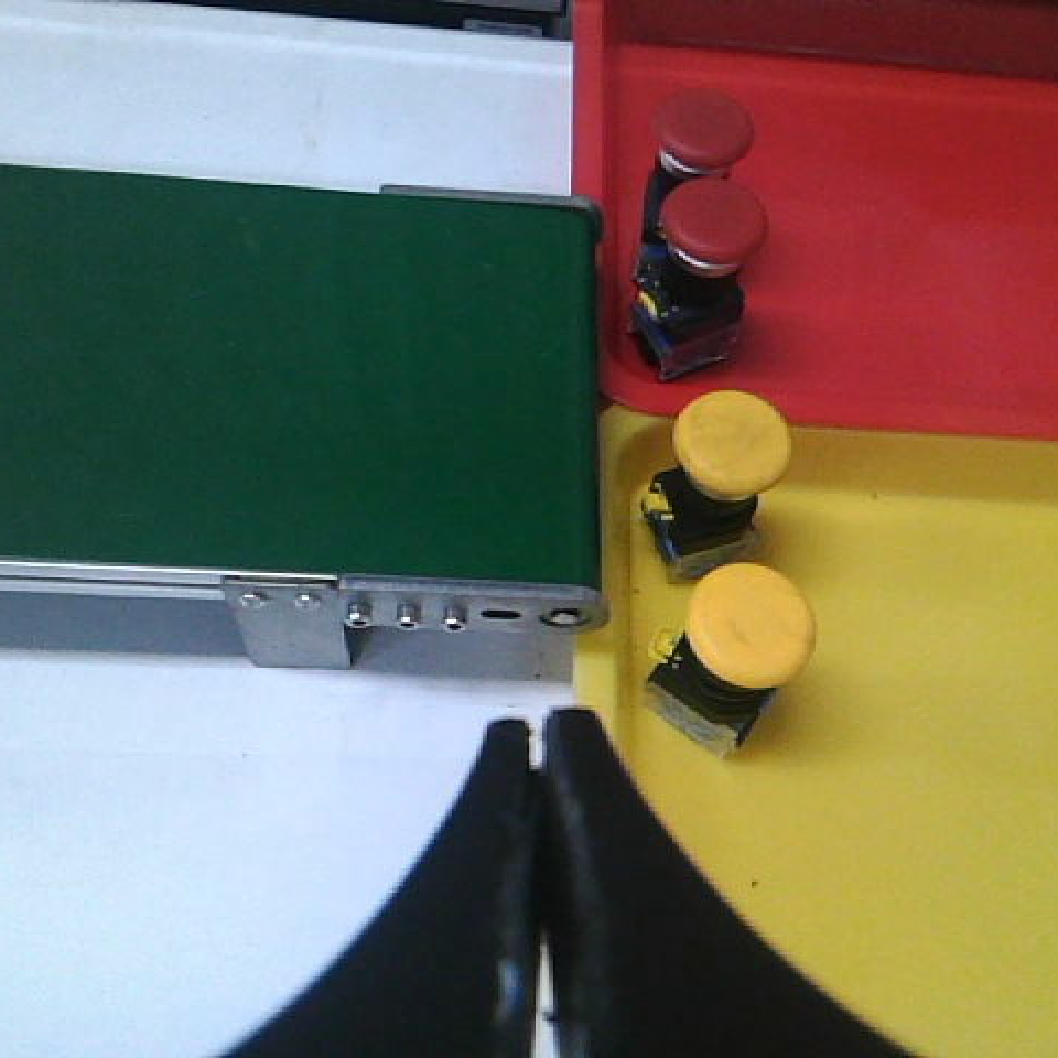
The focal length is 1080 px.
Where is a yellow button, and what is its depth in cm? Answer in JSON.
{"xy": [750, 627], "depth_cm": 30.9}
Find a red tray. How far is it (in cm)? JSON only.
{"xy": [999, 186], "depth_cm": 50.4}
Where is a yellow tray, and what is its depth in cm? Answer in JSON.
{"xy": [979, 816], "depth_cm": 36.3}
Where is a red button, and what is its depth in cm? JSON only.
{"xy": [702, 126], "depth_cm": 40.2}
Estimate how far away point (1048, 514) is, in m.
0.420
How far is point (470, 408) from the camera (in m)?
0.347
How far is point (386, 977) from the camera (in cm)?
6.9
